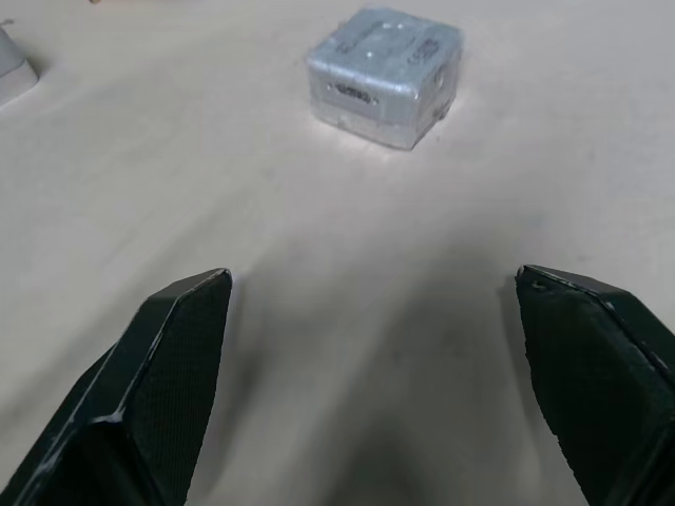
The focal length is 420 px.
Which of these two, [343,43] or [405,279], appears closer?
[405,279]

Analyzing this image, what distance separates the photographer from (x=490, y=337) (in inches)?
3.94

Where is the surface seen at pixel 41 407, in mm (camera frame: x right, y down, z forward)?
(-67, 36, 95)

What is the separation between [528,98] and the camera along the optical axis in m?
0.15

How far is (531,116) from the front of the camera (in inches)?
5.64

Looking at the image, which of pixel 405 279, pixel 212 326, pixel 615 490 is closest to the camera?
pixel 615 490

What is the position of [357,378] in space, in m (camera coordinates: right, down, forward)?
(0.005, 0.030, 0.097)

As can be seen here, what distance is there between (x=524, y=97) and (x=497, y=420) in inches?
4.47

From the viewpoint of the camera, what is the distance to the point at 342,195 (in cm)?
12.9

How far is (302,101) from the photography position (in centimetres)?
15.7

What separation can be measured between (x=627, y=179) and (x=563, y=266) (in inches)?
1.58

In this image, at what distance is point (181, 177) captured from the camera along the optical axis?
0.14 metres

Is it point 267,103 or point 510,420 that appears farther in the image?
point 267,103

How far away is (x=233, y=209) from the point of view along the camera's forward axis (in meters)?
0.13

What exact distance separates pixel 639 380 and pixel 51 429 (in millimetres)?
81

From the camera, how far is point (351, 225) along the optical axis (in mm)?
122

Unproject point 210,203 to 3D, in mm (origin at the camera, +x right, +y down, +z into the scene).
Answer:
(-38, -14, 130)

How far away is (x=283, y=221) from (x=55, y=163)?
8.8cm

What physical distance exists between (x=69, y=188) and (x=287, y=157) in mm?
73

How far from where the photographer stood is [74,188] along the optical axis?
138 millimetres

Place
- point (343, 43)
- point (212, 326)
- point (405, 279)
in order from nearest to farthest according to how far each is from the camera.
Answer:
point (212, 326) < point (405, 279) < point (343, 43)

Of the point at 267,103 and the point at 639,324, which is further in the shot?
the point at 267,103

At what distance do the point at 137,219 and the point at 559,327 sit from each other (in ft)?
0.38
